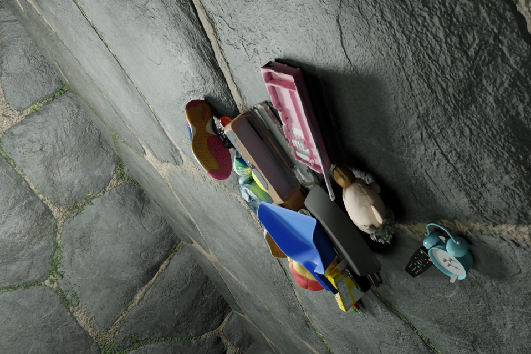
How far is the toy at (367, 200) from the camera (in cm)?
93.7
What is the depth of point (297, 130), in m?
0.91
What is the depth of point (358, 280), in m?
1.24
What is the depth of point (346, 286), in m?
1.31
